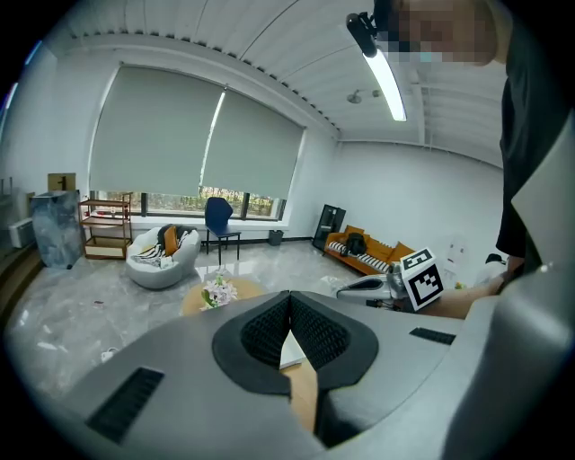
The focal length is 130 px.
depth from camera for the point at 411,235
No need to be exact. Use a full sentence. The z-distance from the camera to the point at 411,235 is 205 cm.
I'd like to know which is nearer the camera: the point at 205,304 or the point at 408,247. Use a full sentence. Weighing the point at 205,304 against the point at 408,247 for camera distance, the nearer is the point at 205,304.
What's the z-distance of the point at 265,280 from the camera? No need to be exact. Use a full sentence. The point at 265,280 lies at roughly 166 cm from the camera.
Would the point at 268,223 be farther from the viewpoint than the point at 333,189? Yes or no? no
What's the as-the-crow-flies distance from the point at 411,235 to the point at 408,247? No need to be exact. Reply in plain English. Straight-line distance, the point at 411,235 to the point at 408,247: 25 cm.
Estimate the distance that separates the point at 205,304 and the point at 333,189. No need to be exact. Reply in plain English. Straight-line distance, the point at 205,304 to the point at 333,189: 352 cm.
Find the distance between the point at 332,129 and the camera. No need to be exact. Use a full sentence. In this image, the depth of the point at 332,129 is roughly 280 cm.
